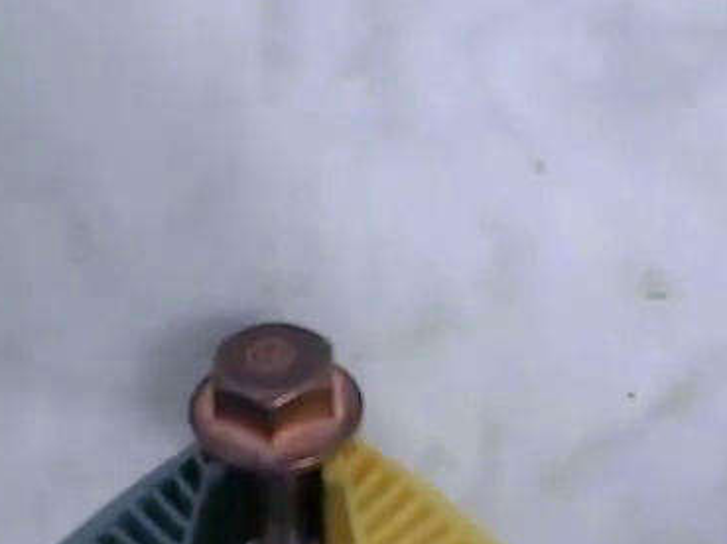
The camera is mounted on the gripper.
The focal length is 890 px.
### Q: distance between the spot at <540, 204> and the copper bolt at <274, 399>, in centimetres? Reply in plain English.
Straight-line distance, the spot at <540, 204> to the copper bolt at <274, 399>: 4.3 cm.

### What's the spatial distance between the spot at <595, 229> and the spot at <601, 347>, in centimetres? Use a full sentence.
The spot at <601, 347> lies at a distance from the spot at <595, 229> of about 1.8 cm.

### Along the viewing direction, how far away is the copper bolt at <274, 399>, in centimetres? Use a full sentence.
In camera coordinates, the copper bolt at <274, 399> has a depth of 10.2 cm.

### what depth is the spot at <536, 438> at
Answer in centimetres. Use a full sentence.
Relative to the camera, the spot at <536, 438> sits at a depth of 13.0 cm.

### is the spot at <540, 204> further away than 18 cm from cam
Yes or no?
No.

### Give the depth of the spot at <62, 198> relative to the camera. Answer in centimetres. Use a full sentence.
The camera is separated from the spot at <62, 198> by 11.4 cm.

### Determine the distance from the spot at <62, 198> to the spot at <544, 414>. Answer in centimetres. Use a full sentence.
The spot at <62, 198> and the spot at <544, 414> sit about 7.3 cm from each other.

